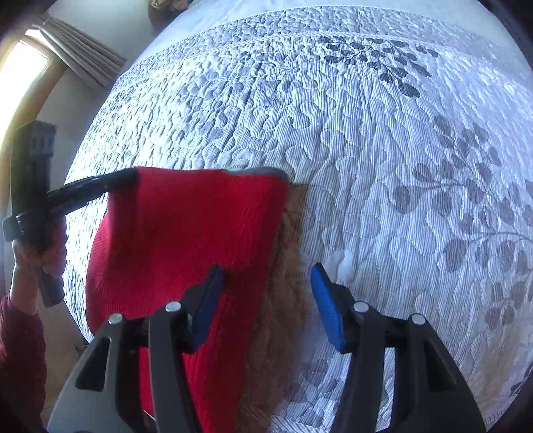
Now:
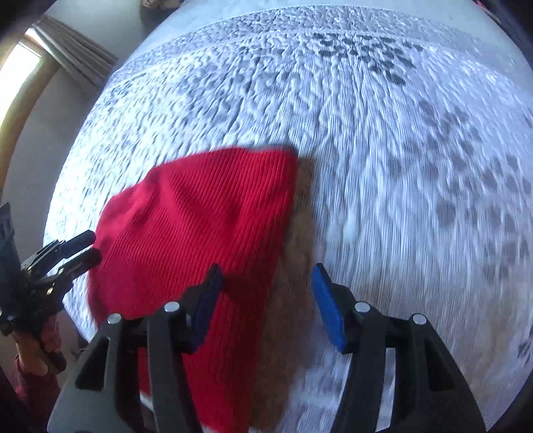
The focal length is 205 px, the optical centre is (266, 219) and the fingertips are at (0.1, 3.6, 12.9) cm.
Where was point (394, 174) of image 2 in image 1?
[401, 206]
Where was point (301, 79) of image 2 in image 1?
[303, 89]
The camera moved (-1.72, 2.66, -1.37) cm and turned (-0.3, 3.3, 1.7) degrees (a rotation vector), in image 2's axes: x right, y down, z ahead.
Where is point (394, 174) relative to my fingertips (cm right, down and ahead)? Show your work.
Same point in image 1: (401, 206)
Lens distortion: too large to triangulate
Depth ≈ 15.8 cm
Right of the camera ≈ 11.7 cm
Down from the camera ≈ -4.1 cm
Offset = (right, down, depth) − fingertips = (11.7, -4.1, 15.8) − (0.1, 3.6, 12.9) = (11.6, -7.7, 2.9) cm
Between the fingers? no
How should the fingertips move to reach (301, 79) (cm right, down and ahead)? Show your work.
Same point in image 1: (303, 89)
Lens distortion: too large to triangulate
Depth ≈ 22.2 cm
Right of the camera ≈ 4.5 cm
Down from the camera ≈ -18.4 cm
Offset = (right, down, depth) − fingertips = (4.5, -18.4, 22.2) − (0.1, 3.6, 12.9) = (4.4, -22.0, 9.3) cm
Between the fingers? no
